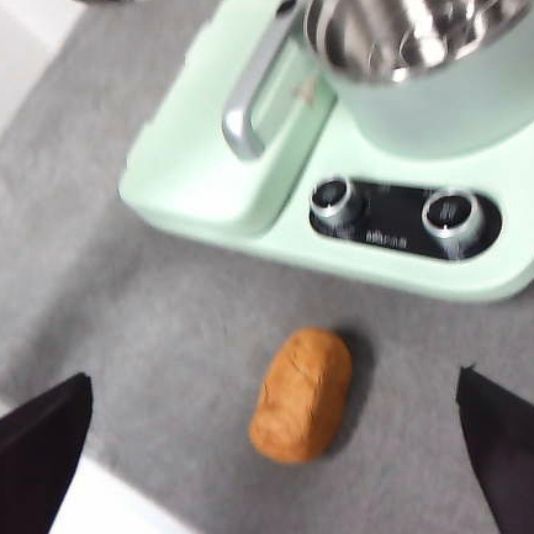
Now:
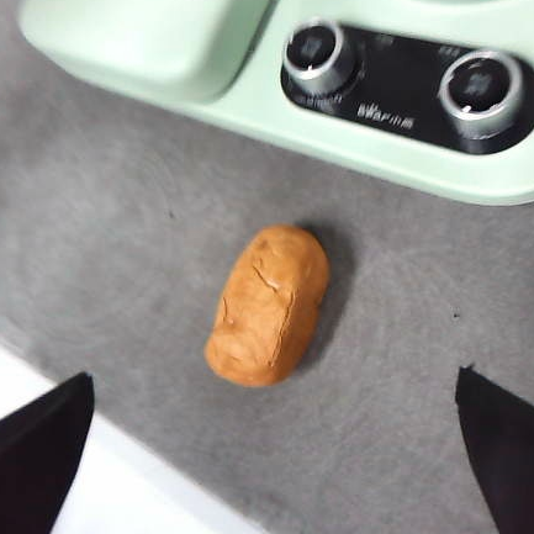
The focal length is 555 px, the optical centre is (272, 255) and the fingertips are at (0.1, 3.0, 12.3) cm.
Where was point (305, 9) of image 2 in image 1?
[325, 170]
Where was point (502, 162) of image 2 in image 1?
[474, 265]
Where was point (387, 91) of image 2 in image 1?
[387, 222]
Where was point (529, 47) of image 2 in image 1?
[485, 187]
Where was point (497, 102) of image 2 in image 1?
[463, 222]
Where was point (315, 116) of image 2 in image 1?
[335, 243]
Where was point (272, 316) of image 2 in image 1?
[304, 396]
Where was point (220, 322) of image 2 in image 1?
[261, 403]
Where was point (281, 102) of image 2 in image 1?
[310, 234]
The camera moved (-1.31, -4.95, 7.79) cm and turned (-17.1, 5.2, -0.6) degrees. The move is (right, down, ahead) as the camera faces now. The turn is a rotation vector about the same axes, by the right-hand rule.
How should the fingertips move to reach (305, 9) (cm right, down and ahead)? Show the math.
Same point in image 1: (325, 170)
Lens distortion: small
Corrected for the turn = (325, 170) rotated by (17.1, -5.2, 0.6) degrees = (279, -12)
Shift in x = 279 - 305 = -26 px
Pixels from centre = 279 - 272 = 7 px
Depth = (focal length * move right - pixels from centre * move ahead) / shift = (555 * (-1.31) - 7 * 7.79) / (-26) = (-727.05 - 54.53) / (-26) = -781.58 / (-26) = 30.1 cm
Right of the camera = (x - centre x) * depth / focal length = (305 - 272) * 30.1 / 555 = 1.8 cm
Down from the camera = (y - centre y) * depth / focal length = (9 - 255) * 30.1 / 555 = -13.3 cm
Offset = (right, down, depth) - fingertips = (1.8, -13.3, 30.1) - (0.1, 3.0, 12.3) = (1.7, -16.3, 17.8) cm
Would the fingertips close on that exact spot? no
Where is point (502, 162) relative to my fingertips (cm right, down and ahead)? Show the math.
Same point in image 1: (474, 265)
Lens distortion: small
Corrected for the turn = (474, 265) rotated by (17.1, -5.2, 0.6) degrees = (426, 99)
Shift in x = 426 - 502 = -76 px
Pixels from centre = 426 - 272 = 154 px
Depth = (focal length * move right - pixels from centre * move ahead) / shift = (555 * (-1.31) - 154 * 7.79) / (-76) = (-727.05 - 1199.66) / (-76) = -1926.71 / (-76) = 25.4 cm
Right of the camera = (x - centre x) * depth / focal length = (502 - 272) * 25.4 / 555 = 10.5 cm
Down from the camera = (y - centre y) * depth / focal length = (162 - 255) * 25.4 / 555 = -4.3 cm
Offset = (right, down, depth) - fingertips = (10.5, -4.3, 25.4) - (0.1, 3.0, 12.3) = (10.4, -7.3, 13.1) cm
Would the fingertips close on that exact spot? no
